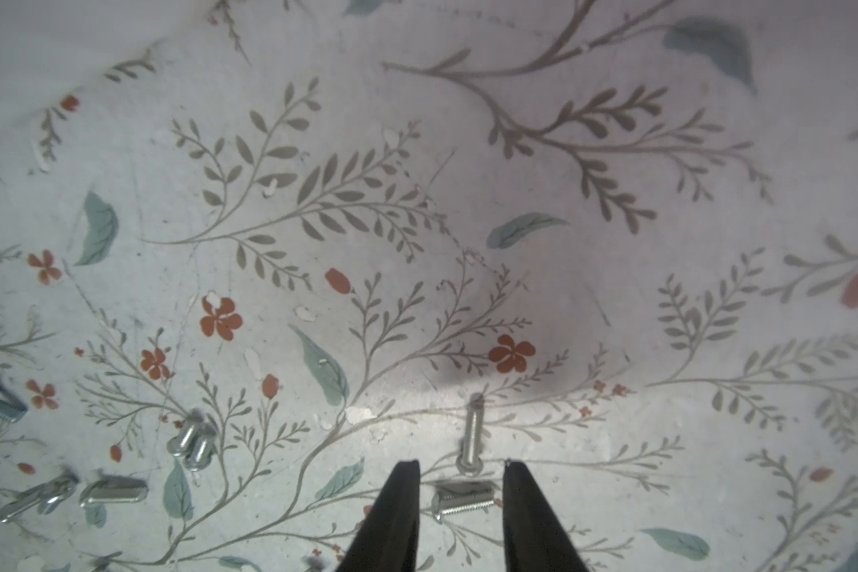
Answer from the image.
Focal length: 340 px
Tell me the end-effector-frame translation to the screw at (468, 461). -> Right: 0.3 cm, down: 2.2 cm, forward: 2.4 cm.
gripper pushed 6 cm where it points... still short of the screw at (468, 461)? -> No.
